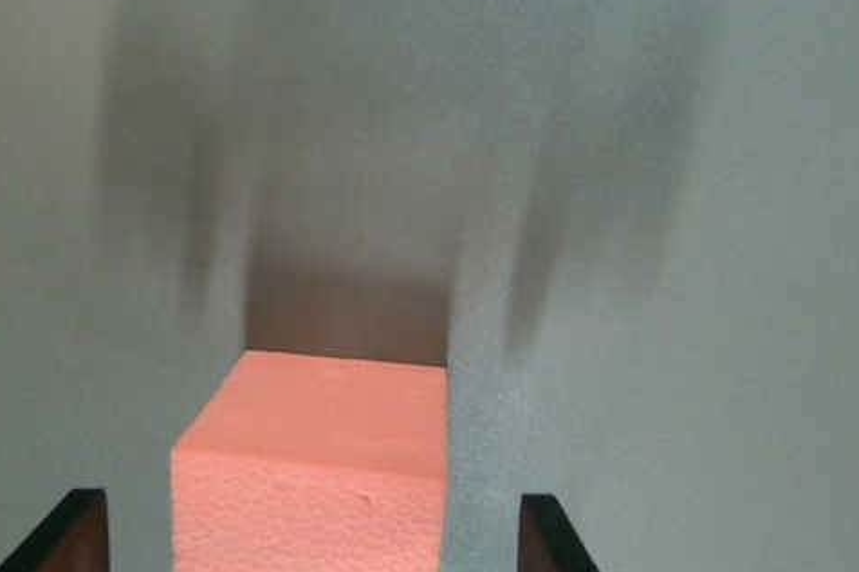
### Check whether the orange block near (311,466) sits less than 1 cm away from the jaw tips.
No

